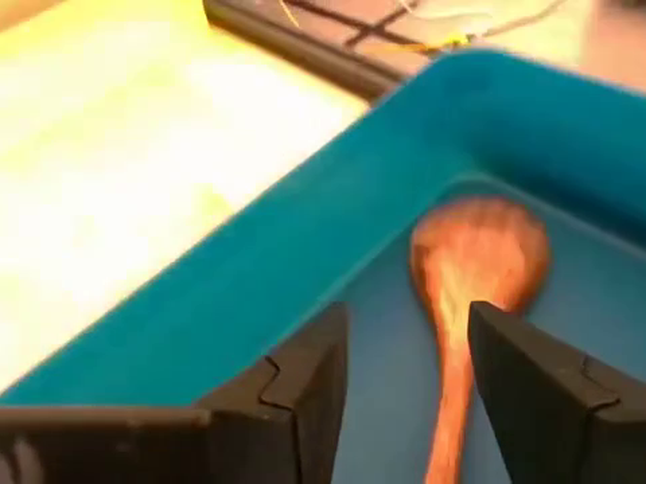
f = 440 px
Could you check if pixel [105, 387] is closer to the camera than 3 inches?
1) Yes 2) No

2)

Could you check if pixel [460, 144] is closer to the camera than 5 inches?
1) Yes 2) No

2)

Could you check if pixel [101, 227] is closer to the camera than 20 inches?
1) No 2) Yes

2)

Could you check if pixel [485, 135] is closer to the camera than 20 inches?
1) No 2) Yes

2)

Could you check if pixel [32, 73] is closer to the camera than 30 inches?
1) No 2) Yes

2)

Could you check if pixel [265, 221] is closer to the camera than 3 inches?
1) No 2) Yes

1)

